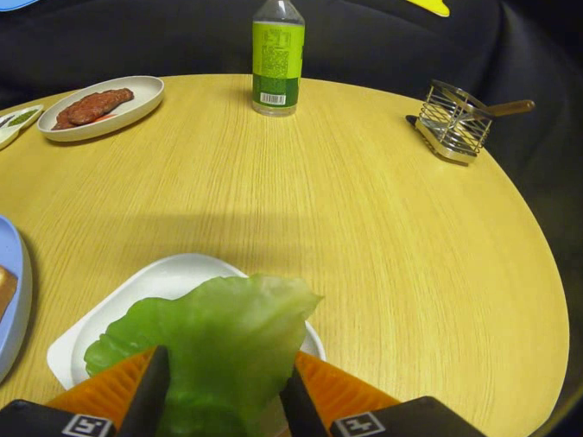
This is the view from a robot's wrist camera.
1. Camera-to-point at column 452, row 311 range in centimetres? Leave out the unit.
19.1
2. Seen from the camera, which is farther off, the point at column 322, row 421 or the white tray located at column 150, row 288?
white tray located at column 150, row 288
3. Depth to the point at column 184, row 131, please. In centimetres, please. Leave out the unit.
30.7
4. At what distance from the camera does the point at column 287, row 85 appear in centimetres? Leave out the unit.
31.2
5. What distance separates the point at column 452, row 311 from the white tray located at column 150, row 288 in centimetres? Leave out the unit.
22.7
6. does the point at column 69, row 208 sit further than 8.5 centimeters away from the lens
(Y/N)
Y
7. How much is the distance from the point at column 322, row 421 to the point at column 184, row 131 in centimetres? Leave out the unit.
33.8
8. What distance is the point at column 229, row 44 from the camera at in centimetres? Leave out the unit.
46.1
